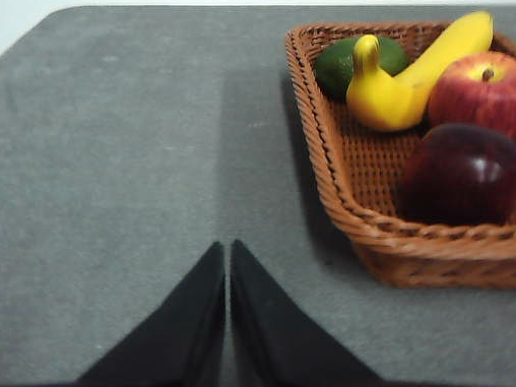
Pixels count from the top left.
Relative to my fingers, the wicker basket seen at (322, 154) is on my right.
Counting only the direction the gripper points, the red apple seen at (485, 92) is ahead of the jaw tips by 189 mm.
Right now, the green fruit seen at (342, 61) is 303 mm from the gripper tips.
The plum seen at (459, 174) sits 178 mm from the gripper's fingertips.
